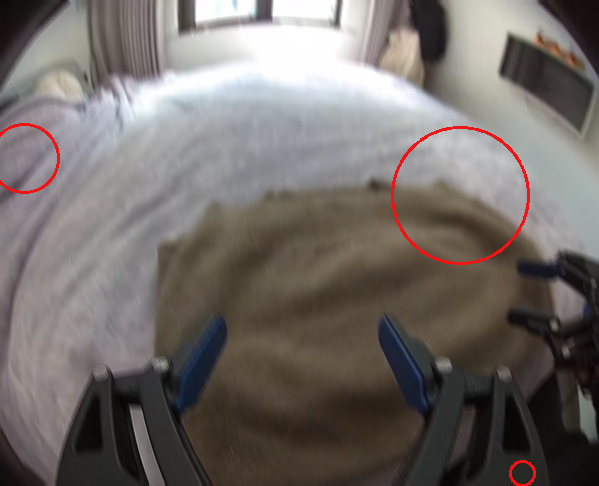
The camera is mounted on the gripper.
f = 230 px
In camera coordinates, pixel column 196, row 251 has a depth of 207 mm.
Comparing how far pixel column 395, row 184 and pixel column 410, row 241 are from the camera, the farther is pixel column 395, row 184.
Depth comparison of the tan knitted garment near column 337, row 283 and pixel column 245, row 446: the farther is the tan knitted garment near column 337, row 283.
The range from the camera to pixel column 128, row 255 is 205 mm.
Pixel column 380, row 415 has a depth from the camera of 136 mm.
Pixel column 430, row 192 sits 291 mm from the camera.
